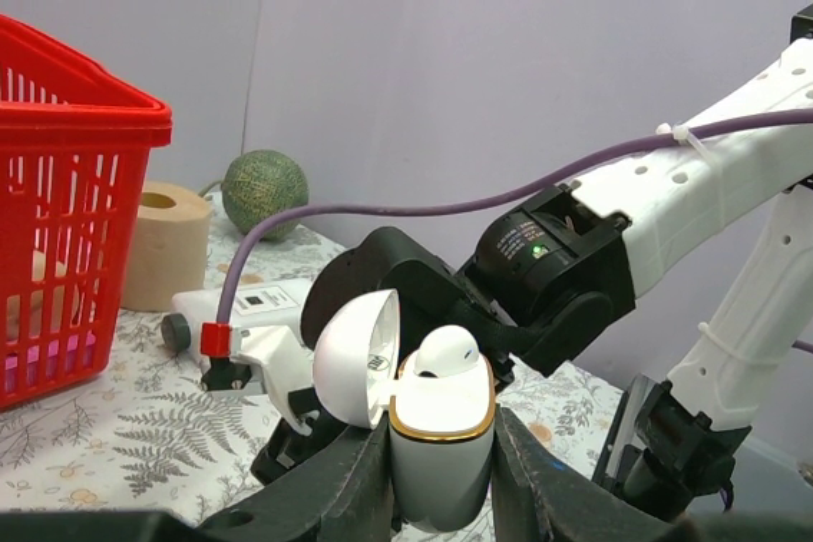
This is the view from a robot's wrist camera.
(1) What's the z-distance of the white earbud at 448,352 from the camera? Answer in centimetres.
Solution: Around 13.7 cm.
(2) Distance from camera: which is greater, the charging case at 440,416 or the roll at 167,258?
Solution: Farther: the roll
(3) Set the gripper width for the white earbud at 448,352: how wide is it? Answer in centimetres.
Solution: It's about 1.5 cm across.
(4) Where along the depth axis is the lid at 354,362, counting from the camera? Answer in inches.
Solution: About 4.3 in.
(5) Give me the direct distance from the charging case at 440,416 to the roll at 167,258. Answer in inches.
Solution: Roughly 21.2 in in a straight line.
